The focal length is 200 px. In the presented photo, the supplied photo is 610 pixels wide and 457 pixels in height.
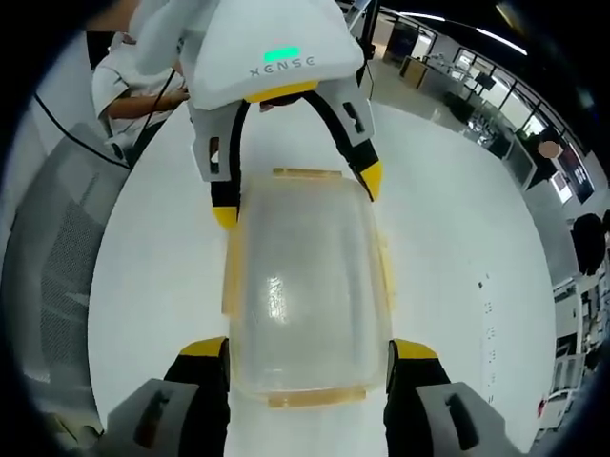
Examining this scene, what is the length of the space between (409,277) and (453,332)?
0.328ft

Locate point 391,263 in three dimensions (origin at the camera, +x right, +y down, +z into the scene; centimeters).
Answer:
(9.8, 2.1, 21.7)

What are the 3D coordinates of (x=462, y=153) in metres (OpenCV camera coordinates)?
(0.424, -0.248, 0.381)

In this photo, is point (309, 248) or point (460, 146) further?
point (460, 146)

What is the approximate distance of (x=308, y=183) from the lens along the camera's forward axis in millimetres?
211

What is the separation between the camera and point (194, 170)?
25.0 centimetres

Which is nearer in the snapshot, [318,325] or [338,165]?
[318,325]

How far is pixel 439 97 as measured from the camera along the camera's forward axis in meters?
2.740

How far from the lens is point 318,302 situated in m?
0.171

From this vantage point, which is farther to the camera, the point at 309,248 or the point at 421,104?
the point at 421,104

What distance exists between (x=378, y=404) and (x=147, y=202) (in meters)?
0.386

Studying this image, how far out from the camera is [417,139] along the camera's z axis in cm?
35.6

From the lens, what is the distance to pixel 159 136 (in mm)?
289

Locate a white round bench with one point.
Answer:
(162,286)

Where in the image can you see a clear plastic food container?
(305,295)

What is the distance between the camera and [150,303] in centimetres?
16.7

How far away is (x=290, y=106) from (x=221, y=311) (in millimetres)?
402

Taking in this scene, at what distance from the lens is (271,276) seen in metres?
0.173

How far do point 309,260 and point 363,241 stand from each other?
0.060m
